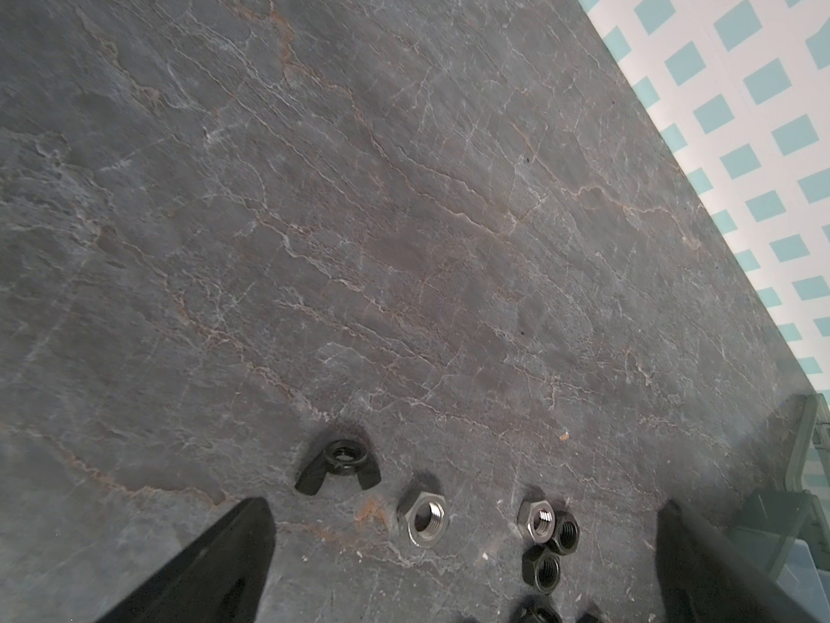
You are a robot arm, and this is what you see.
Question: State whether the gripper appears to the left or right of the silver nut seen at (423, 512) in the photo.
Options: left | right
Answer: right

Question: In image terms, is the needed movement of the larger nut seen at (539, 561) to the left or to the right to align it with the gripper?
Options: left | right
Answer: left

